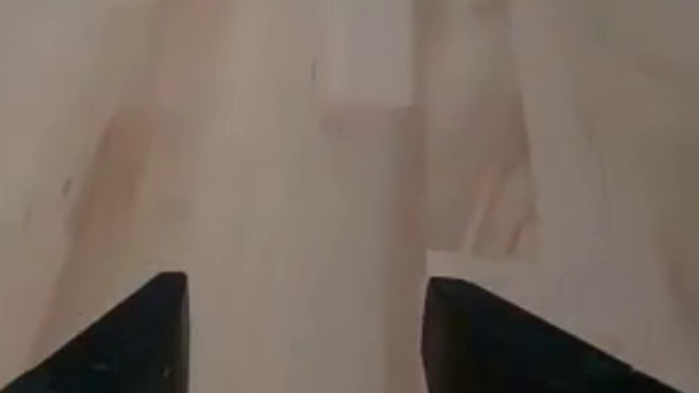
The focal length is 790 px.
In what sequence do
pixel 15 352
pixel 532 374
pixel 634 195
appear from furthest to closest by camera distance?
pixel 634 195, pixel 15 352, pixel 532 374

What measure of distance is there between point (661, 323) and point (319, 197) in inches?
5.60

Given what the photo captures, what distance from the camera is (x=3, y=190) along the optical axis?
320mm

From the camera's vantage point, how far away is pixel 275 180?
13.49 inches

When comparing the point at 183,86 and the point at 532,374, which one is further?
the point at 183,86

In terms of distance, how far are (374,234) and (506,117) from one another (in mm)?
97

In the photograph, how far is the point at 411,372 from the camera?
0.295 m

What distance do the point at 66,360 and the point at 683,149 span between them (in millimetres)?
360

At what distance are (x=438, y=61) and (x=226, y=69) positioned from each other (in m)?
0.106

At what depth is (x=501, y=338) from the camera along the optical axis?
0.282 feet

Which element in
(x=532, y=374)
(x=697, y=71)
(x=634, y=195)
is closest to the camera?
(x=532, y=374)

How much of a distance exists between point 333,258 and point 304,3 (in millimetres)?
163

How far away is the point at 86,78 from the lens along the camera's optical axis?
36.8cm

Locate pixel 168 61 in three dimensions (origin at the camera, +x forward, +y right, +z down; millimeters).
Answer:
(381, -90, -67)

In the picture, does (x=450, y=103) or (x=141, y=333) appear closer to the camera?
(x=141, y=333)

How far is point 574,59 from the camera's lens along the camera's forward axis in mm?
416

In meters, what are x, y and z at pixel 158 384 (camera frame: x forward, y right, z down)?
(0.083, -0.021, 0.020)

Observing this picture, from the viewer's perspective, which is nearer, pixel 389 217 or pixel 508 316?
pixel 508 316

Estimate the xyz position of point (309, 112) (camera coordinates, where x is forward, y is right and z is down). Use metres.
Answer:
(0.371, -0.020, -0.040)

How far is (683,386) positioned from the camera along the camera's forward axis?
1.007 ft

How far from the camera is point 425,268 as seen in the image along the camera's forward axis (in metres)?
0.324

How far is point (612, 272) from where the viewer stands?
0.335 m

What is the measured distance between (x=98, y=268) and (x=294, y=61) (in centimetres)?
14.9
